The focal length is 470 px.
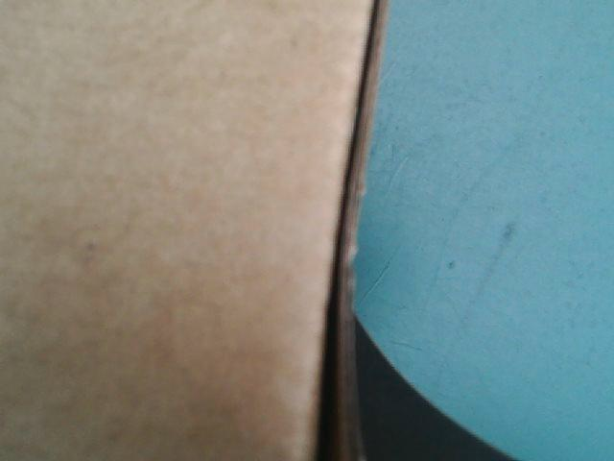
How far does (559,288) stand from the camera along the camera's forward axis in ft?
0.886

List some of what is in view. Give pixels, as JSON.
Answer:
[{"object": "box", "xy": [164, 231]}]

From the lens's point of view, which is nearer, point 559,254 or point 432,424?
point 432,424

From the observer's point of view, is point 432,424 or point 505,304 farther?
point 505,304

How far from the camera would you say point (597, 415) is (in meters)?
0.270

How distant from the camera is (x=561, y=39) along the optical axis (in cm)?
26.6

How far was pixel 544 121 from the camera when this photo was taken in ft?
0.879

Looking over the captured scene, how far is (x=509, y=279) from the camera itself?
271 millimetres

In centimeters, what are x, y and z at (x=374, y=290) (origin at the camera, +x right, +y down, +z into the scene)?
(4.0, 4.8, 27.6)

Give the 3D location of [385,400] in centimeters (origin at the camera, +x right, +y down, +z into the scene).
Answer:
(1.3, 3.0, 7.5)

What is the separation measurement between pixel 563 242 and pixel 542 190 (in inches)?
1.24

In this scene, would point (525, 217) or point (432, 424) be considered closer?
point (432, 424)

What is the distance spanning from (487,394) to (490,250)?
0.272 ft

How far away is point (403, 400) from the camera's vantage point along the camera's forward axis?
0.249 ft

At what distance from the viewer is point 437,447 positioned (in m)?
0.062

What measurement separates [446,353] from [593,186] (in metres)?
0.125

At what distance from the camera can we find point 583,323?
270 millimetres

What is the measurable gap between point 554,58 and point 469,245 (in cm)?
11.4
